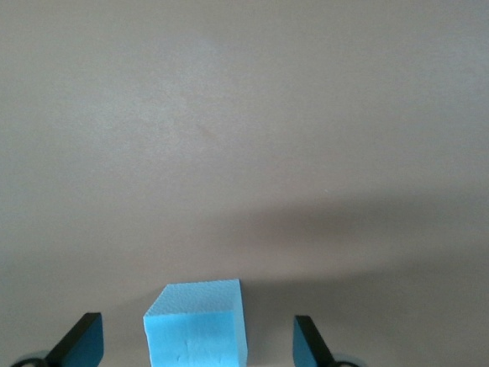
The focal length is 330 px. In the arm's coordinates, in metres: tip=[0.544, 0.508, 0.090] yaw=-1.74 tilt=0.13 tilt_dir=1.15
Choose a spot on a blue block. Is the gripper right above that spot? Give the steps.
Blue block: pixel (197, 341)
Spot straight below the gripper: (222, 269)
Offset right in the image ≈ -0.009 m
Offset up in the image ≈ -0.027 m
Image right, in the arm's axes = (cos(yaw), sin(yaw)) = (cos(-1.74), sin(-1.74)) = (-0.168, -0.986)
Image up, in the arm's axes = (-sin(yaw), cos(yaw)) = (0.986, -0.168)
Move = offset right * image right + offset up * image up = -0.009 * (-0.168, -0.986) + (-0.027) * (0.986, -0.168) = (-0.025, 0.013) m
New position = tip + move = (0.544, 0.508) + (-0.025, 0.013) = (0.519, 0.521) m
Distance to move = sqrt((-0.025)^2 + 0.013^2) = 0.028 m
Lined up (within 0.02 m)? 0.028 >= 0.02, so no
